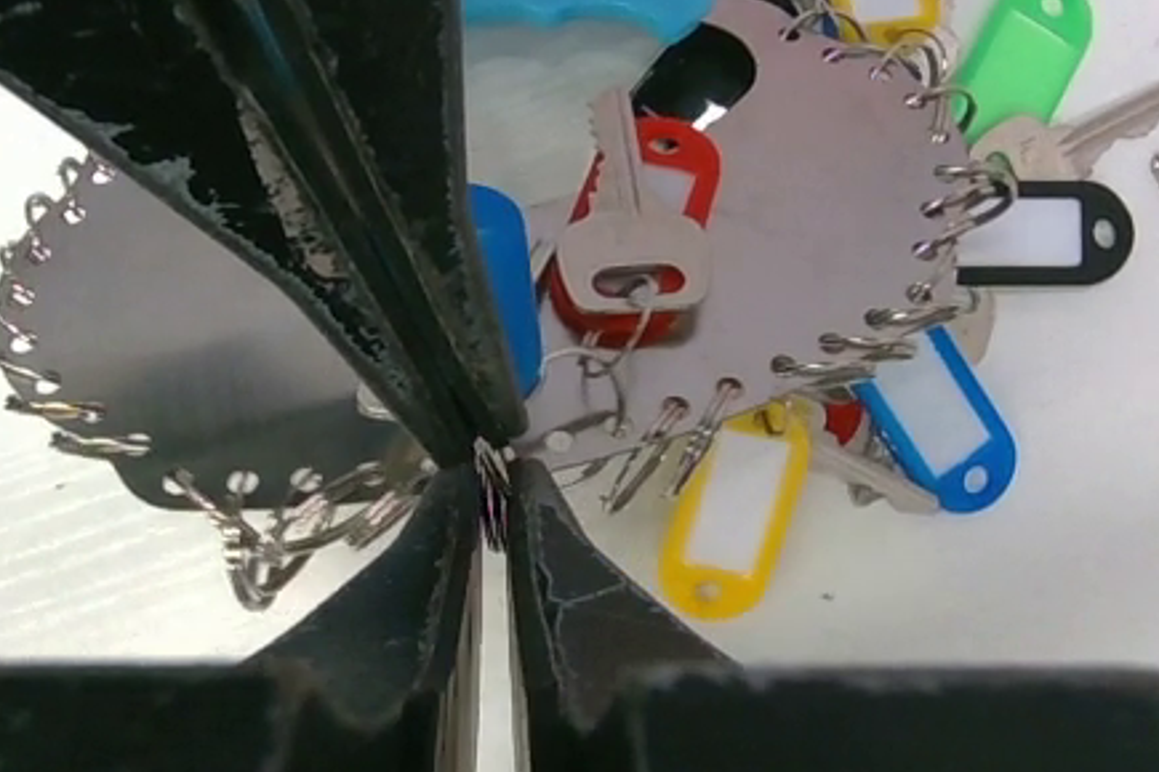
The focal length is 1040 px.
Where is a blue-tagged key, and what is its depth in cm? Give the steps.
Position in the image: (939, 421)
Endpoints: (895, 458), (987, 400)
Span in the image = √((987 − 895)² + (458 − 400)²) = 109 px
Physical span ≈ 2.3 cm
Distance = focal length × physical span ÷ span in the image = 1040 × 2.3 ÷ 109 = 21.9 cm
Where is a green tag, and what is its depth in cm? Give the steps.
Position in the image: (1027, 51)
Endpoints: (976, 38), (1067, 83)
Span in the image = √((1067 − 976)² + (83 − 38)²) = 102 px
Physical span ≈ 2.1 cm
Distance = focal length × physical span ÷ span in the image = 1040 × 2.1 ÷ 102 = 21.4 cm
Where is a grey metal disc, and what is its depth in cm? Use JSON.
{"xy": [155, 328], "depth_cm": 16.5}
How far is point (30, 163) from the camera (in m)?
0.219
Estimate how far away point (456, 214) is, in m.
0.093
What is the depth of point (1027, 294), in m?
0.218
